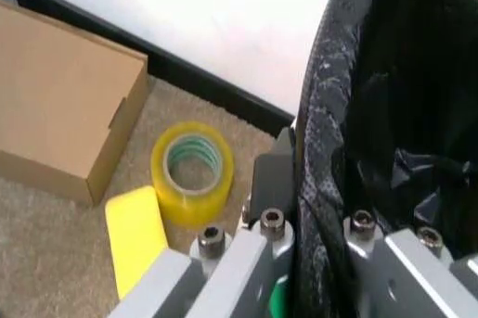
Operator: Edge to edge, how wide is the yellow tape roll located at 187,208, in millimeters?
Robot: About 117 mm, judging by the image.
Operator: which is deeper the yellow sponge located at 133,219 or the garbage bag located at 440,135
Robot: the yellow sponge
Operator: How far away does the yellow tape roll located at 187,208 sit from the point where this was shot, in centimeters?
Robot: I'd estimate 42.5 cm.
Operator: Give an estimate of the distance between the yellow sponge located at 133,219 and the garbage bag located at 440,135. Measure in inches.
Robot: It's about 14.5 in.
